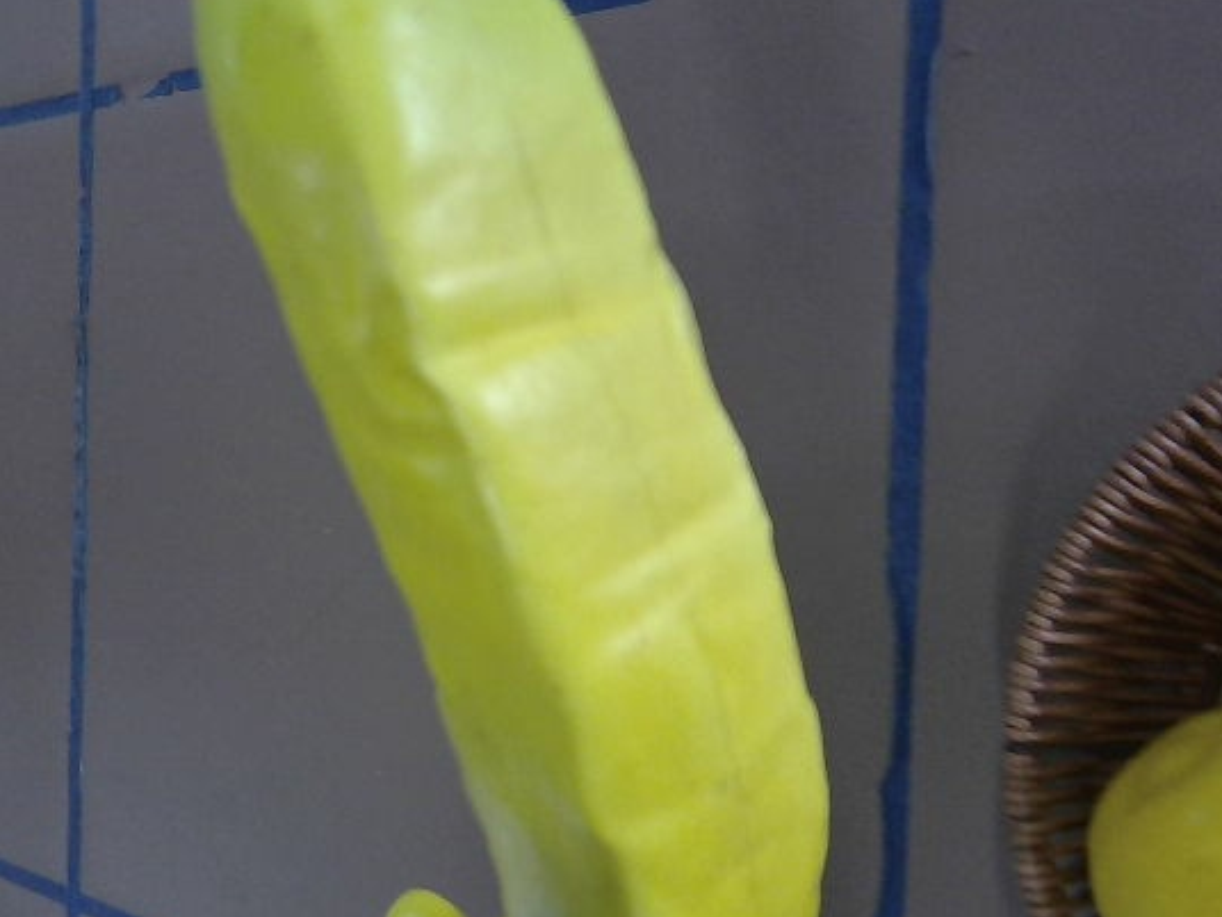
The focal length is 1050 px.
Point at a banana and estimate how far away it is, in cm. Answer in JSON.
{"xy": [441, 199], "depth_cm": 10.5}
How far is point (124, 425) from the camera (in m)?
0.506
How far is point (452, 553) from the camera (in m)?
0.112
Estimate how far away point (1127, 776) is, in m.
0.250
